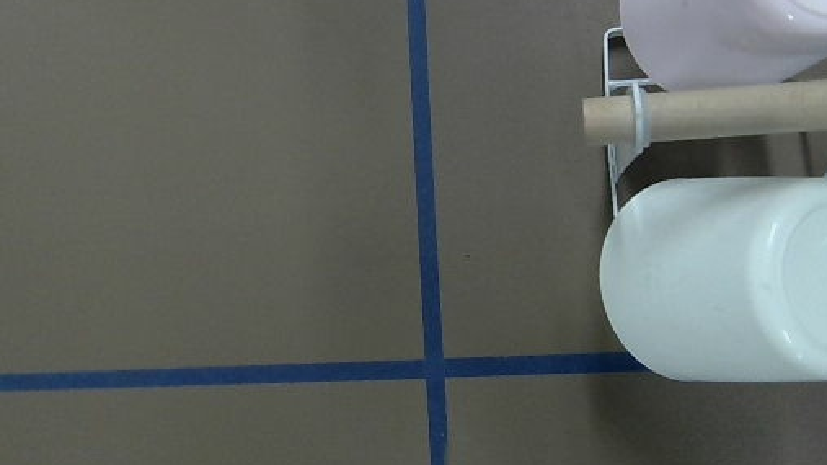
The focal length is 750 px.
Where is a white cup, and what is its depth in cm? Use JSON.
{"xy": [739, 279], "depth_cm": 21.2}
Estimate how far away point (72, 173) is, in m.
0.43
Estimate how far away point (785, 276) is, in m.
0.21
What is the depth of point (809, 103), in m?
0.20
